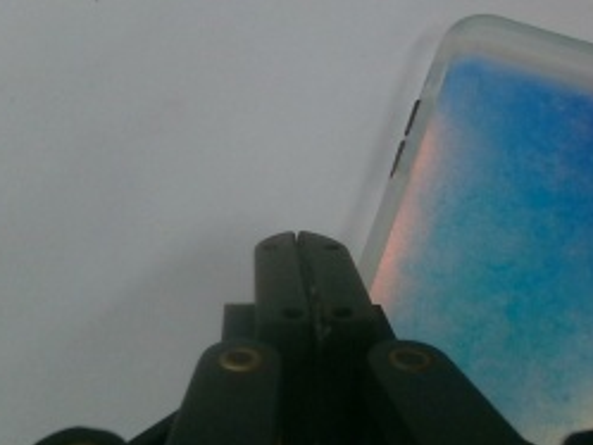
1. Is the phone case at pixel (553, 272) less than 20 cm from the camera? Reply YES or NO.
YES
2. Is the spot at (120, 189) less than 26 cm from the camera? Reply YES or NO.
YES
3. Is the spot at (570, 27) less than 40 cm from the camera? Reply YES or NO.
YES
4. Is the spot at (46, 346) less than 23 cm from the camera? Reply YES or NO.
YES
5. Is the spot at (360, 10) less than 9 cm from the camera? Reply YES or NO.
NO
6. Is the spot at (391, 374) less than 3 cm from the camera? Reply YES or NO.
NO
